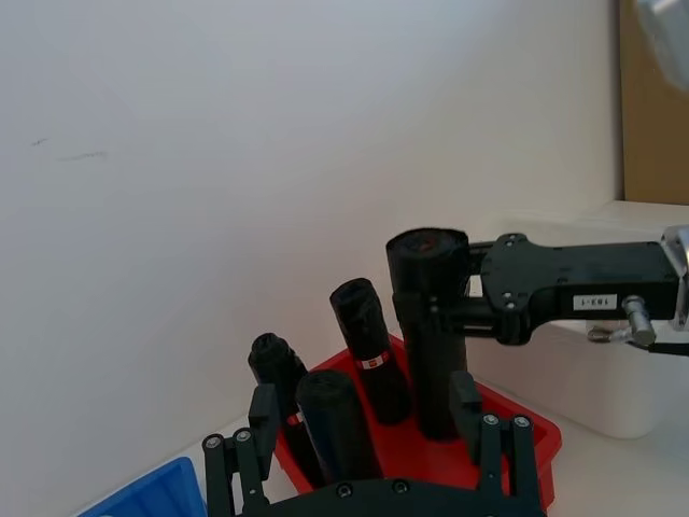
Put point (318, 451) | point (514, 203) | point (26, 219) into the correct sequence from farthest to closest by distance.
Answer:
1. point (514, 203)
2. point (26, 219)
3. point (318, 451)

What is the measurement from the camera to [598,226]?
0.488 m

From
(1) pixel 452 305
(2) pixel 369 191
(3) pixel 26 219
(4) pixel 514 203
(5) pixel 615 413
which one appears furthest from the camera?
(4) pixel 514 203

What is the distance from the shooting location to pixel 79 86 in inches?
15.80

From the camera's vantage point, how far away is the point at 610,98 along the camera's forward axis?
781 millimetres

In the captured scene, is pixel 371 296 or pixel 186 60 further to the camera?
pixel 186 60

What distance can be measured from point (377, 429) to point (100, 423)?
0.301 metres

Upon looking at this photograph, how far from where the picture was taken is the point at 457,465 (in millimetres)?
384

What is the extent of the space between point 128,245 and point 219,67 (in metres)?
0.213

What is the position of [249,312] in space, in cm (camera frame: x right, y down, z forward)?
(-11.9, 7.4, 52.1)

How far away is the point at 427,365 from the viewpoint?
30.0 cm

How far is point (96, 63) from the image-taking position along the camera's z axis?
40.5 cm

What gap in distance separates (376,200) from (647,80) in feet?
1.777

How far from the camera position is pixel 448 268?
25.3cm

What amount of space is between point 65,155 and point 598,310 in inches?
18.12

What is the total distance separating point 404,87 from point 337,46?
10.8cm

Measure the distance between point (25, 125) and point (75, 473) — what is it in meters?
0.362

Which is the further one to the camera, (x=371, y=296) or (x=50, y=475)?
(x=50, y=475)

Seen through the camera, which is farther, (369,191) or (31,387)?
(369,191)

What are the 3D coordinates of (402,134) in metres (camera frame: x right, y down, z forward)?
(0.076, -0.162, 0.581)

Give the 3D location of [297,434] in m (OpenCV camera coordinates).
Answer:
(-0.044, 0.162, 0.377)

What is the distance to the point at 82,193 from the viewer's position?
0.416 metres

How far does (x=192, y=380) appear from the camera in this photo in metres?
0.500
